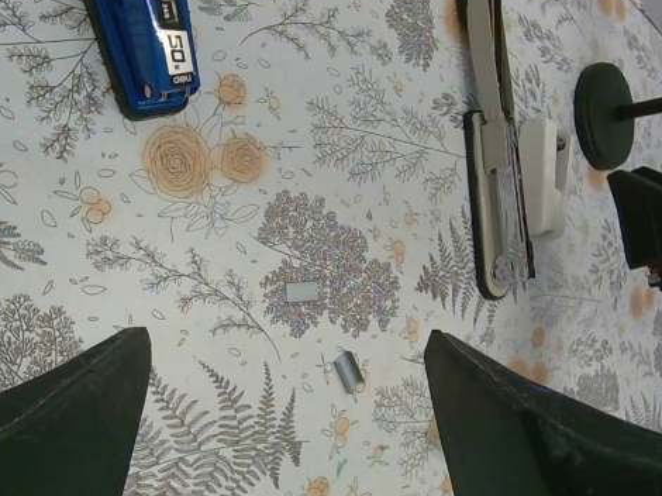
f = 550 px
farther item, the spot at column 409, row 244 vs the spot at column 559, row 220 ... the spot at column 559, row 220
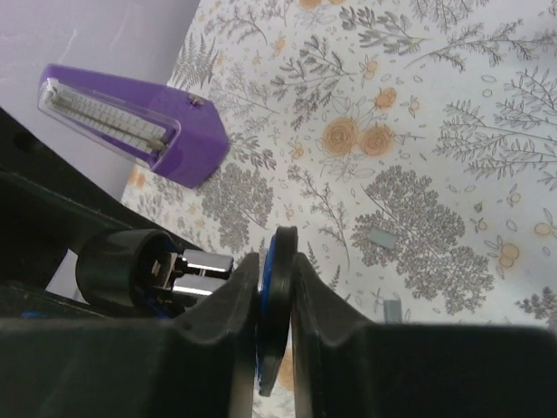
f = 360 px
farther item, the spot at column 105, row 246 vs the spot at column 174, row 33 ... the spot at column 174, row 33
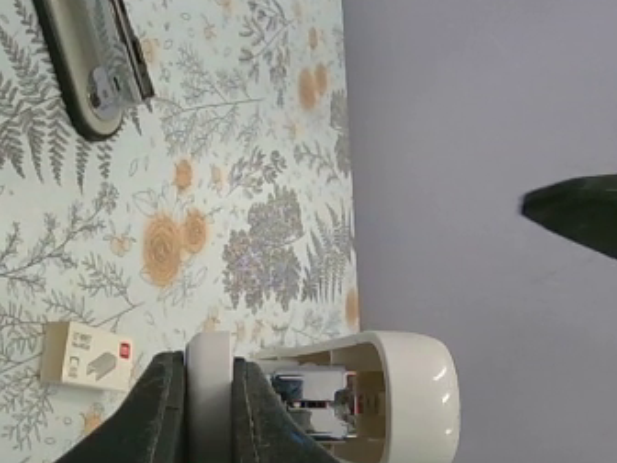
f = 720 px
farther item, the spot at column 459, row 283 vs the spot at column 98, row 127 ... the spot at column 459, row 283
